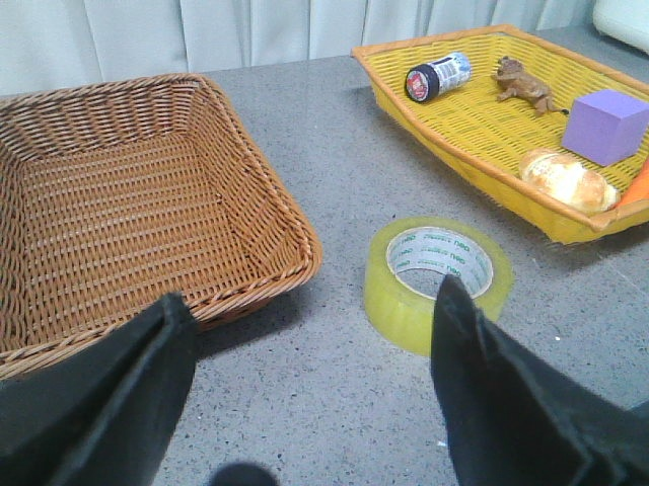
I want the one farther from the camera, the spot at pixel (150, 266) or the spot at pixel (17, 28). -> The spot at pixel (17, 28).
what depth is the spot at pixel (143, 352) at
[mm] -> 87 millimetres.
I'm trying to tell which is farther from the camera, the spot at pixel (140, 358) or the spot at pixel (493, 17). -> The spot at pixel (493, 17).
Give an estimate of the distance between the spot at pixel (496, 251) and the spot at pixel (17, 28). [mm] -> 599 millimetres.
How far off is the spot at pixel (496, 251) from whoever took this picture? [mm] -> 396 millimetres.
